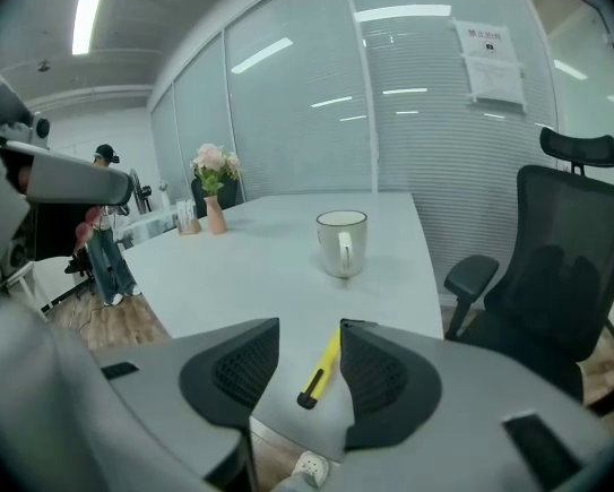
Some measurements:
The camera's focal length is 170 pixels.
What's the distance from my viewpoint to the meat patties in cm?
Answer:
no meat patties in view
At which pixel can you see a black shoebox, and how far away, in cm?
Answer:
not in this picture
Is pixel x=243, y=230 further away from the camera than the knife? Reply YES or NO.
Answer:
YES
